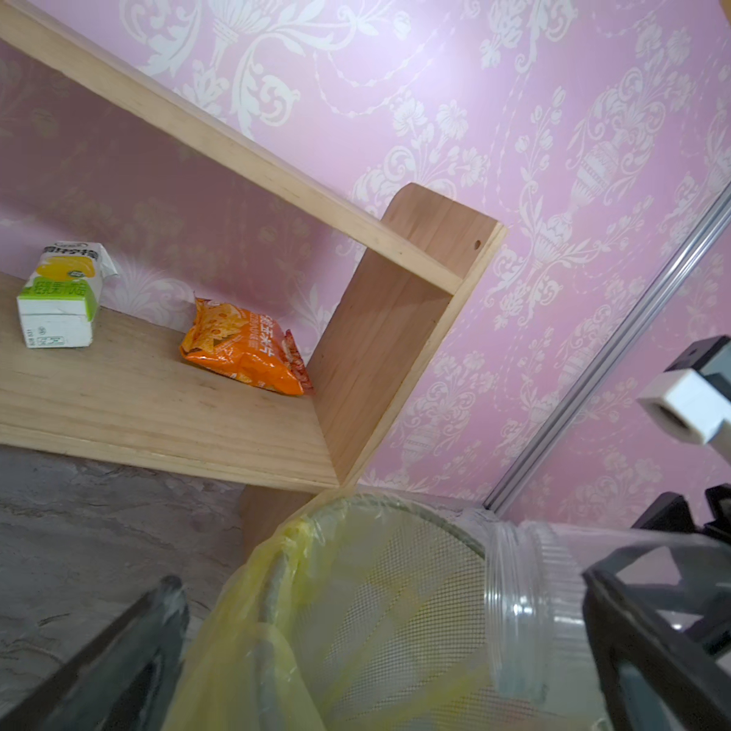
object length the orange snack bag at (235, 341) = 13.6 cm.
the orange snack bag at (235, 341) width across = 7.9 cm.
